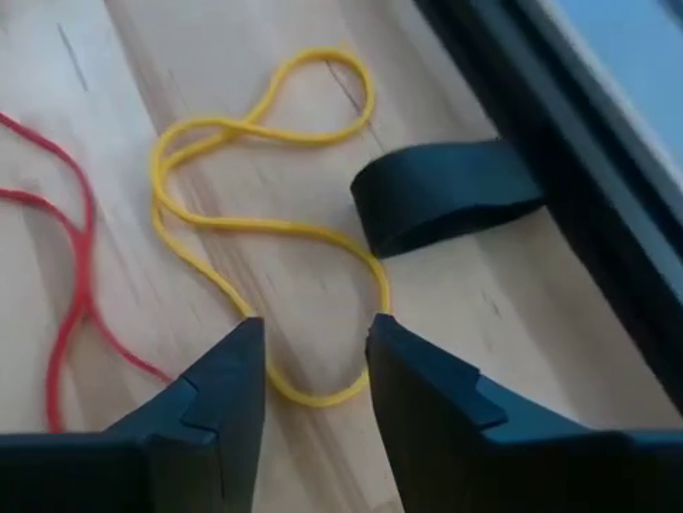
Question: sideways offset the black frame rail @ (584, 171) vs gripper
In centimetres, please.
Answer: right: 7.0 centimetres

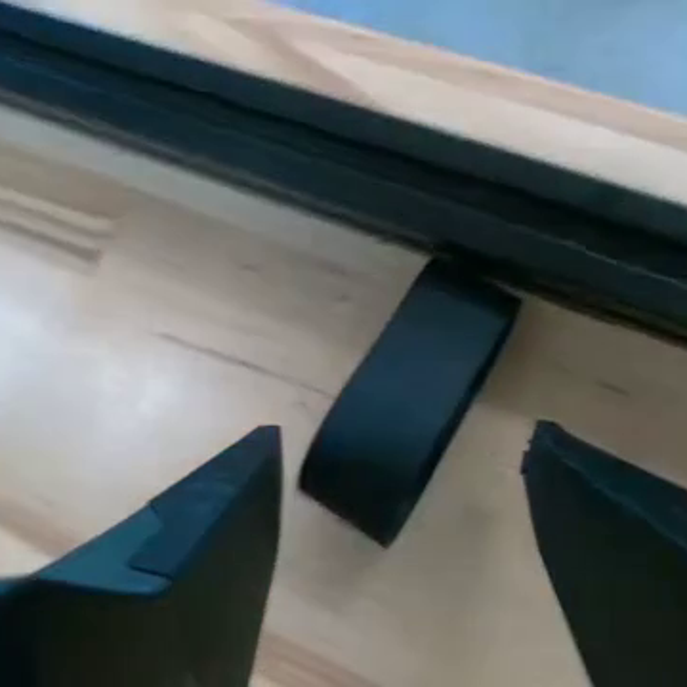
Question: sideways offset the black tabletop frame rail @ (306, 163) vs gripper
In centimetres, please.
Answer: left: 2.0 centimetres

